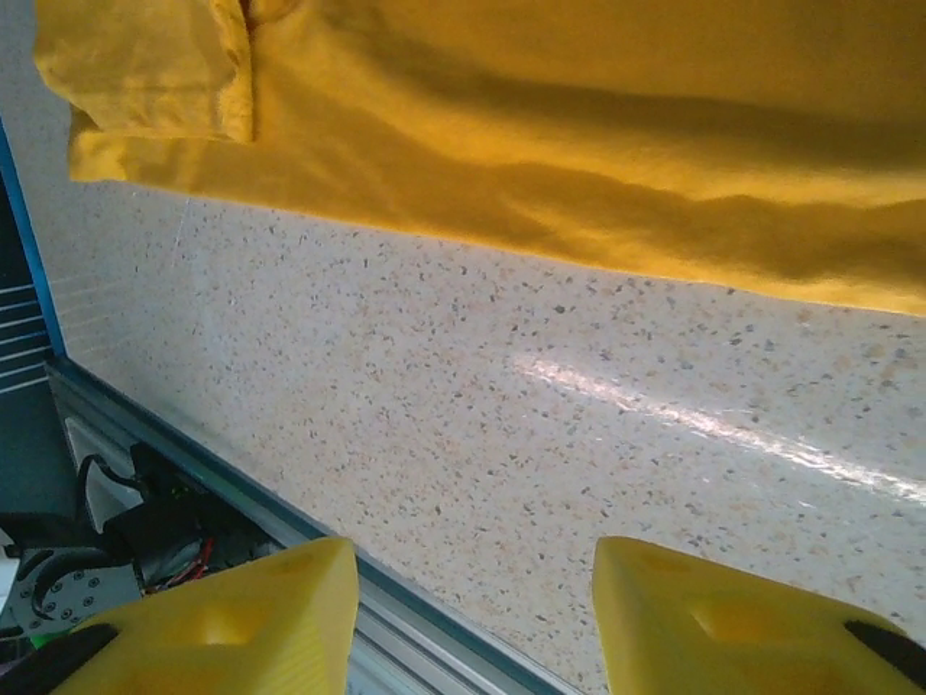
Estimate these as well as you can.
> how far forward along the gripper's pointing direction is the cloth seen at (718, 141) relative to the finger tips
4.0 inches
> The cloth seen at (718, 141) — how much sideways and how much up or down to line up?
right 2.7 inches / up 2.2 inches
